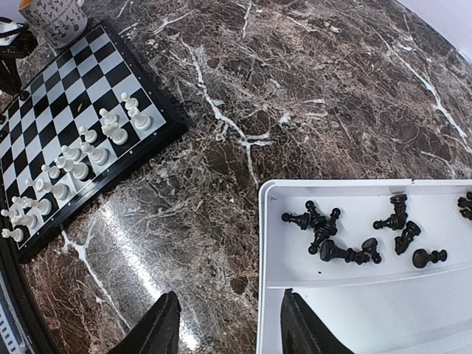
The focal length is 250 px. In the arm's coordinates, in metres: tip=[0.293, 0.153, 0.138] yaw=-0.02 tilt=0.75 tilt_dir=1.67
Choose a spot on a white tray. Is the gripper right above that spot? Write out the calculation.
White tray: at (391, 306)
Where the gripper would land: (246, 276)
Error right in the picture ≈ 0.139 m
Error up in the picture ≈ -0.040 m
Picture right, in the arm's axes = (cos(yaw), sin(yaw)) = (cos(-0.02), sin(-0.02)) = (1.000, -0.020)
Picture up, in the arm's axes = (-sin(yaw), cos(yaw)) = (0.020, 1.000)
Move = error right × picture right + error up × picture up = 0.139 × (1.000, -0.020) + (-0.040) × (0.020, 1.000) = (0.138, -0.043) m
Target = tip + move = (0.293, 0.153) + (0.138, -0.043) = (0.431, 0.110) m
Length of the move = √(0.138² + (-0.043)²) = 0.145 m
Lined up (within 0.02 m)? 0.145 ≥ 0.02, so no
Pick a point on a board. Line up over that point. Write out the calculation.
Board: at (85, 80)
Where the gripper would land: (246, 276)
Error right in the picture ≈ -0.209 m
Error up in the picture ≈ 0.235 m
Picture right, in the arm's axes = (cos(yaw), sin(yaw)) = (cos(-0.02), sin(-0.02)) = (1.000, -0.020)
Picture up, in the arm's axes = (-sin(yaw), cos(yaw)) = (0.020, 1.000)
Move = error right × picture right + error up × picture up = -0.209 × (1.000, -0.020) + 0.235 × (0.020, 1.000) = (-0.204, 0.239) m
Target = tip + move = (0.293, 0.153) + (-0.204, 0.239) = (0.089, 0.392) m
Length of the move = √((-0.204)² + 0.239²) = 0.314 m
Lined up to begin with (within 0.02 m)? 0.314 ≥ 0.02, so no
